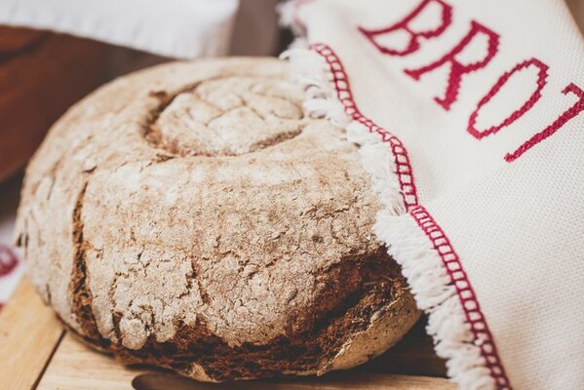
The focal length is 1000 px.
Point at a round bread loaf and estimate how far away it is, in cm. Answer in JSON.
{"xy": [210, 228], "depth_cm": 56.6}
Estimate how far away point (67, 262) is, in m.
0.60
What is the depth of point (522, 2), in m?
0.63
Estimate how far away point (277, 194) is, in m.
0.57
